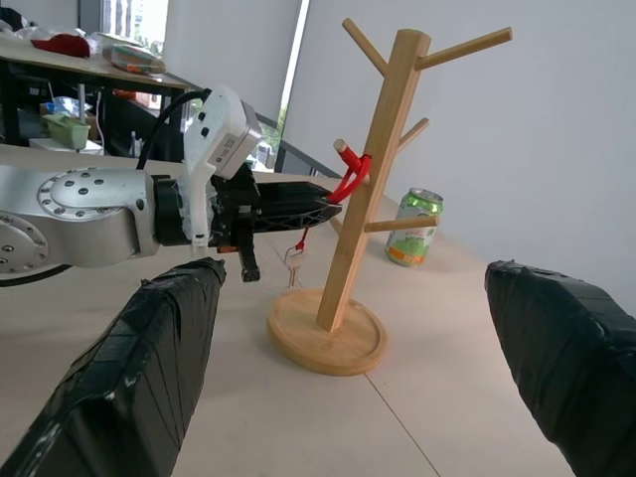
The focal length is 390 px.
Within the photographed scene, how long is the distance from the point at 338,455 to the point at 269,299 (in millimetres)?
184

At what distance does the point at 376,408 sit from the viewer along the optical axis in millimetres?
317

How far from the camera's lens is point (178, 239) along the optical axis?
0.274 meters

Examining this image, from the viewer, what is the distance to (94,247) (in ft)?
0.805

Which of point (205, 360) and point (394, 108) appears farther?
point (394, 108)

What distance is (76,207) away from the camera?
238 millimetres

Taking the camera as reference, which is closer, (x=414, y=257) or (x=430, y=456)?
(x=430, y=456)

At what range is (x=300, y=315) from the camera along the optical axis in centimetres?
38.6

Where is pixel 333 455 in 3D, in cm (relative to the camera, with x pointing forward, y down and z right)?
(27.1, 15.0, 1.5)

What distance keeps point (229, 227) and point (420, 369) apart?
230 millimetres

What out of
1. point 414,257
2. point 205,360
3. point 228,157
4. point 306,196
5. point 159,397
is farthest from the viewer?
point 414,257

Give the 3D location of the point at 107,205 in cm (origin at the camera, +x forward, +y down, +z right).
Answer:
(24.2, -2.2, -12.8)

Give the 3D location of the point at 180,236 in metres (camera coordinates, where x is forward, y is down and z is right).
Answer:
(0.272, -0.003, -0.092)

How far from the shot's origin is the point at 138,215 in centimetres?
25.0

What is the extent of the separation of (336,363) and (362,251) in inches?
3.95

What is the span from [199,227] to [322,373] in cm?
16.9

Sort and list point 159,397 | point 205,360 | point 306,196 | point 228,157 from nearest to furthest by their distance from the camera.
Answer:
point 159,397, point 205,360, point 228,157, point 306,196

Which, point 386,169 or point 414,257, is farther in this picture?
point 414,257

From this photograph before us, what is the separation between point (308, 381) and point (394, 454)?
8.6cm

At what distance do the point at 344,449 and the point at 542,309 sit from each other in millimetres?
244

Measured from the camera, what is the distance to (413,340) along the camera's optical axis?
40.9cm

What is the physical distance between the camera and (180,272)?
0.088m

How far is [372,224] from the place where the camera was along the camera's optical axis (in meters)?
0.332
